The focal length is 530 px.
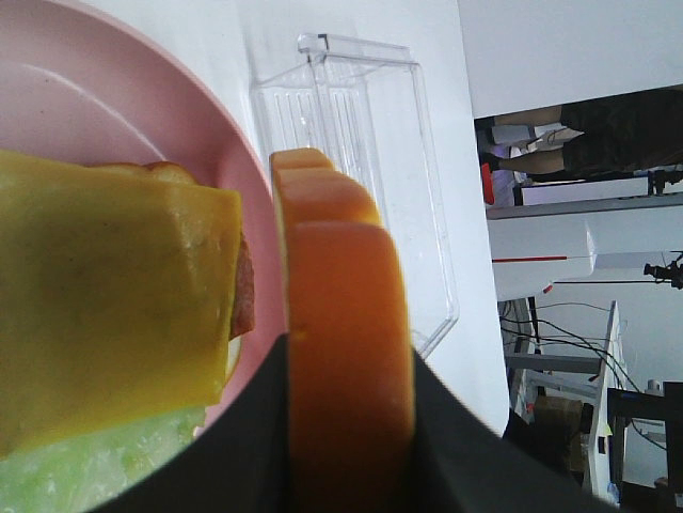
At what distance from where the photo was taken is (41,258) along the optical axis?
0.148 meters

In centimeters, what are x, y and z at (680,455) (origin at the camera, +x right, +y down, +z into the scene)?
(104.7, 68.4, 162.8)

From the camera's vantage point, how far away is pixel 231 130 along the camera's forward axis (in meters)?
0.226

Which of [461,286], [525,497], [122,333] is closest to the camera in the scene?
[525,497]

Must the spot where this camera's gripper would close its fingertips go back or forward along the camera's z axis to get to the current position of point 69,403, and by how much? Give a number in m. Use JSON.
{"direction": "forward", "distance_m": 0.032}

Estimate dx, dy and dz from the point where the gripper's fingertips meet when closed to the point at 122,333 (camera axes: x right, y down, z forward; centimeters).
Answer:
(-6.8, 0.0, 4.7)

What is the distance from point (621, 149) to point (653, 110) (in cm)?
22.1

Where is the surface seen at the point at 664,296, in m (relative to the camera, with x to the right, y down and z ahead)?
(2.025, 0.397, 3.317)

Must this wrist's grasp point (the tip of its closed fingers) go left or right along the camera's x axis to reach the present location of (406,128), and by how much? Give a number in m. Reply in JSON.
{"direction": "right", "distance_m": 0.050}

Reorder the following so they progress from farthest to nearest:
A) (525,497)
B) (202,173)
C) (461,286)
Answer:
(461,286), (202,173), (525,497)

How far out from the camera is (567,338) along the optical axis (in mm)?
3627

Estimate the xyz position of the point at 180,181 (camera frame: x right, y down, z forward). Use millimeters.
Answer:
(-63, -20, 208)

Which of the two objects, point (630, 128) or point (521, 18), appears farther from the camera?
point (630, 128)

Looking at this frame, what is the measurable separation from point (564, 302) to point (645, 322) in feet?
1.591

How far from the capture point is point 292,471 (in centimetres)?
7.6

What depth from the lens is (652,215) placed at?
1532 mm

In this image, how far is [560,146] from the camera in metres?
3.068

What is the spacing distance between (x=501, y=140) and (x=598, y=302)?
124.9cm

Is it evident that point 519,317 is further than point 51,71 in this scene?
Yes

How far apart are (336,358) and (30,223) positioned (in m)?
0.114

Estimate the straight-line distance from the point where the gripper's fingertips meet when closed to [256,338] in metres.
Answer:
0.137

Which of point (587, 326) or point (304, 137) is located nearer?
point (304, 137)

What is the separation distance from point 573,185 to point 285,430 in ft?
12.178

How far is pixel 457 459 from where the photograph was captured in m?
0.071

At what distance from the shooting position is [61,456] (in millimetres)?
156

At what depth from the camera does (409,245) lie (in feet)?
1.367
